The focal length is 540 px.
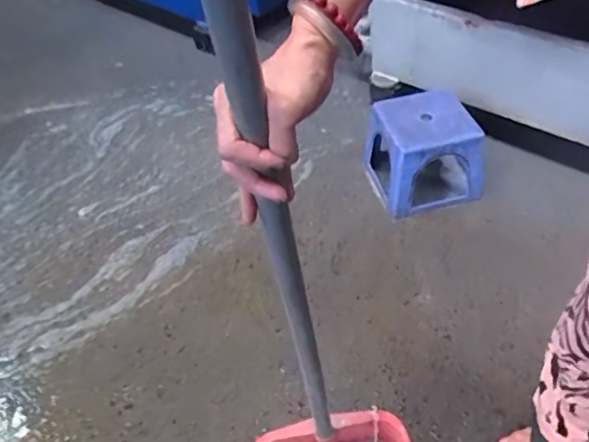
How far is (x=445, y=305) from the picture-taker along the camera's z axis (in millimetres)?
1180

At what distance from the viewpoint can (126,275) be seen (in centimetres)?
130.0

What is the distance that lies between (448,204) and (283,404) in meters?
0.694

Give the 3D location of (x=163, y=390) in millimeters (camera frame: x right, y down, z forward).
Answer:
(-257, 334, 1088)

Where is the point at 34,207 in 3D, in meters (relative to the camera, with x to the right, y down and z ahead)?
(-0.683, -0.035, 1.474)

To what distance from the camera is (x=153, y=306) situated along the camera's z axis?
1245 mm

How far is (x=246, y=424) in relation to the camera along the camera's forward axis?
1.035 m

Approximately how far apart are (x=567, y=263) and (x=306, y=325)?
0.814 metres

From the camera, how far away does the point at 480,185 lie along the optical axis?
4.675ft

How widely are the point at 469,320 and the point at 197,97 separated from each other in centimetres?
123.3

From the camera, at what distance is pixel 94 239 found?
1.406 metres

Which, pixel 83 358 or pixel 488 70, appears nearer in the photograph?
pixel 83 358

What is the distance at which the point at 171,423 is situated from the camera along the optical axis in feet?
3.440

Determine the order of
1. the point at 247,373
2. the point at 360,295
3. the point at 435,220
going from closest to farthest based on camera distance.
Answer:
the point at 247,373, the point at 360,295, the point at 435,220

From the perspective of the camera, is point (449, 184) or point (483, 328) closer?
point (483, 328)

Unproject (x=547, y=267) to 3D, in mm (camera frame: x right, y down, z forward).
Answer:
(565, 105, 1185)

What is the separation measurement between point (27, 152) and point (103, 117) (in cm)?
25.7

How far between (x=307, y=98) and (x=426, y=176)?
109.6 centimetres

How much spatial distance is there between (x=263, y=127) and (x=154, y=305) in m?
0.948

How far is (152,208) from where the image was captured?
145.6 centimetres

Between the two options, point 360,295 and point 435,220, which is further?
point 435,220

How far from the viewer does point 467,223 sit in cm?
137.4

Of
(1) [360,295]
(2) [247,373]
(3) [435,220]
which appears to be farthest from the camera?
(3) [435,220]
